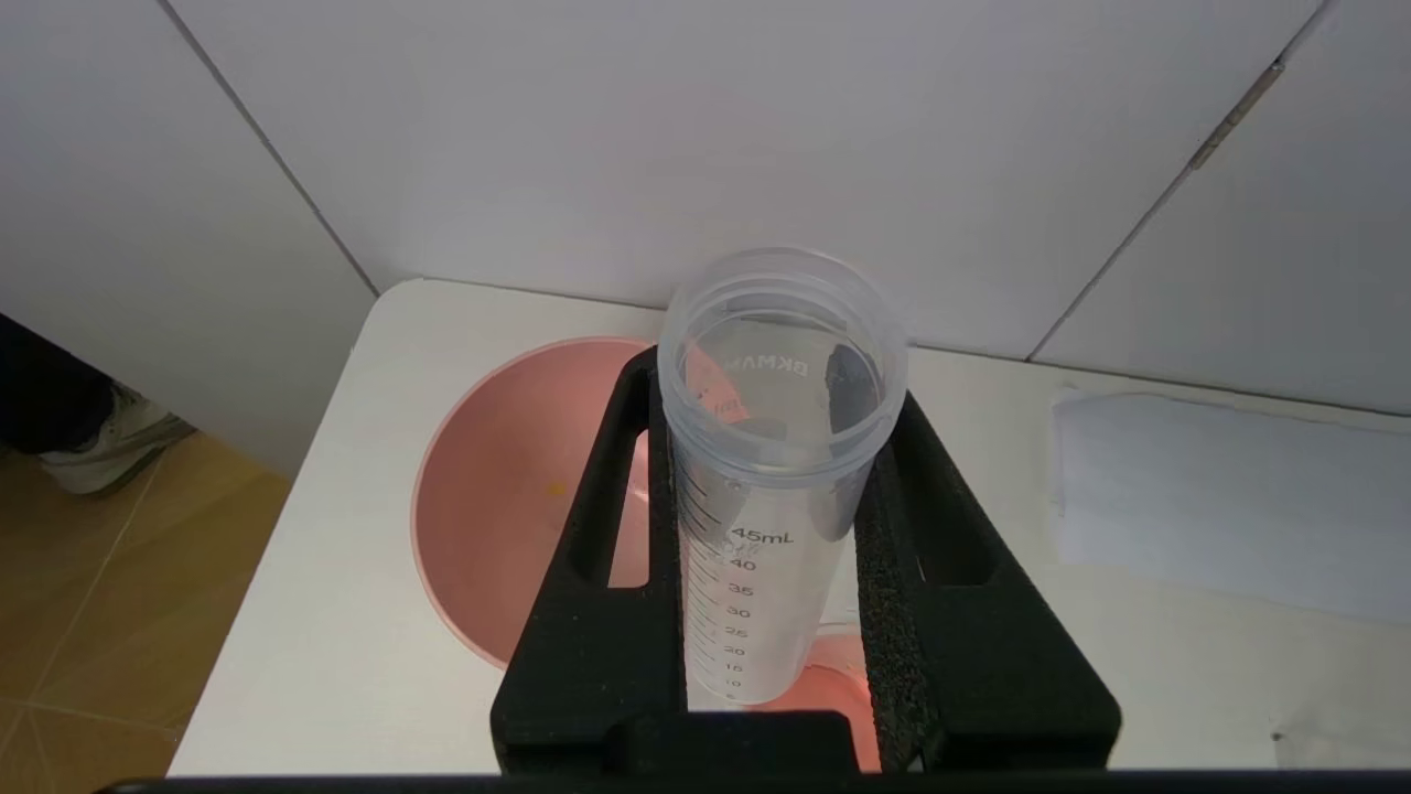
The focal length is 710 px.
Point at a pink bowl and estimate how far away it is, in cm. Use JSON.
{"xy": [507, 453], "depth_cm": 34.8}
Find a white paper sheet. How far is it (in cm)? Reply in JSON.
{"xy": [1227, 500], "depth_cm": 36.6}
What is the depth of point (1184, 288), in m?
0.334
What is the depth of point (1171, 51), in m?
0.231
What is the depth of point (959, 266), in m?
0.345
